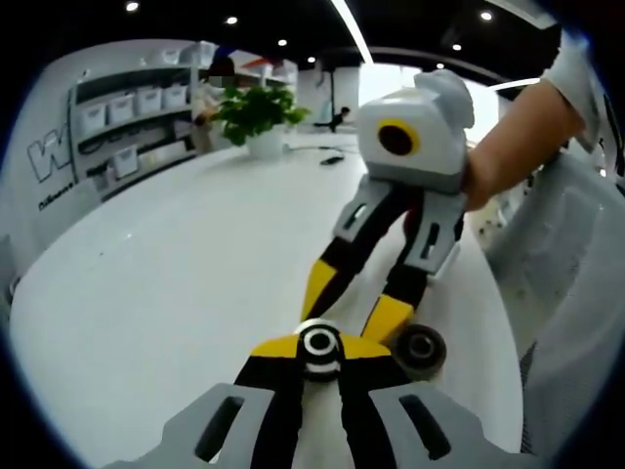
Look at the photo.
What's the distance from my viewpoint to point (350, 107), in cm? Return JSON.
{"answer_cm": 423.7}
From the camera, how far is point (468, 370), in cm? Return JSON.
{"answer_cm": 10.1}
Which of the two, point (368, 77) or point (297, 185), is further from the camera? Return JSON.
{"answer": "point (368, 77)"}
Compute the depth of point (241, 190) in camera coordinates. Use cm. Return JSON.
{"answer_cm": 42.1}
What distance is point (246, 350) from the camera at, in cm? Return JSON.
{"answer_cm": 13.1}
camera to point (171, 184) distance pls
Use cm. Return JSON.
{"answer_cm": 54.7}
